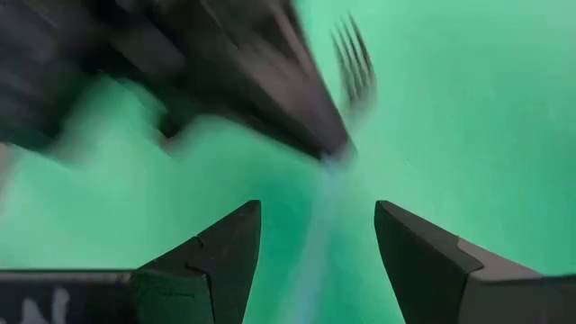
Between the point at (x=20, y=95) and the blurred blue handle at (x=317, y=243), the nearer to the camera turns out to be the point at (x=20, y=95).
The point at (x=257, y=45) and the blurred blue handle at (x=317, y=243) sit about 0.15 m from each other.
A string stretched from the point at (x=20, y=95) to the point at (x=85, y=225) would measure 0.24 m.
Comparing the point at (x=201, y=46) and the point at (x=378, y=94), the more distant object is the point at (x=378, y=94).
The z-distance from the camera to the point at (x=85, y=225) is 0.28 m.
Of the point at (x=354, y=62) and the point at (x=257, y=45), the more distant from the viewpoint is the point at (x=354, y=62).
